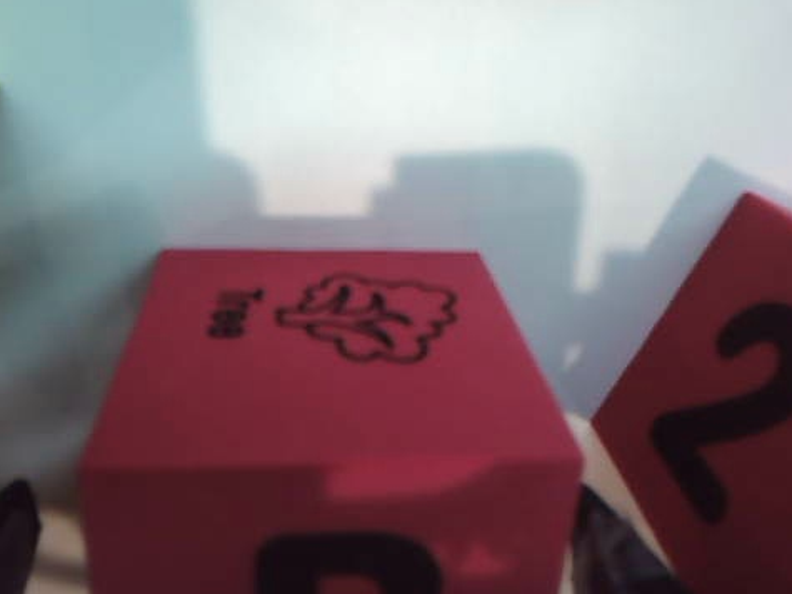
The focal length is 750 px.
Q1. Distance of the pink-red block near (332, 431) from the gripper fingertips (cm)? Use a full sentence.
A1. The Euclidean distance from the gripper fingertips to the pink-red block near (332, 431) is 2.3 cm.

